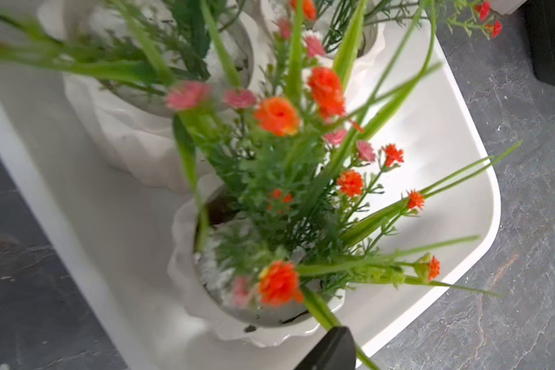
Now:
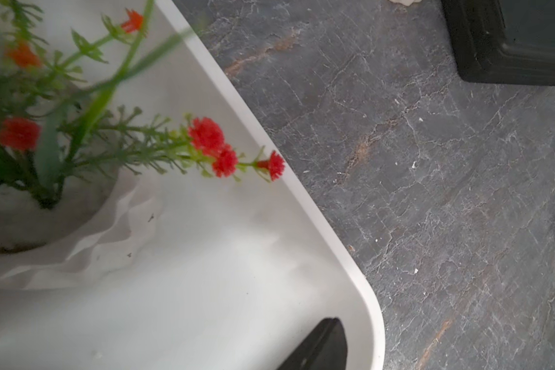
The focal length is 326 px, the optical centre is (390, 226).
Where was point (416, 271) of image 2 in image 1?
hidden
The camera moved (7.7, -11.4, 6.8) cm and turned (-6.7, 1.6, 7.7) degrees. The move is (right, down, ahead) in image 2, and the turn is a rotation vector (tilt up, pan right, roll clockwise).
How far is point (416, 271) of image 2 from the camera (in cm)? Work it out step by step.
Match in image 1: hidden, so can't triangulate
Depth by eye ~ 29.0 cm
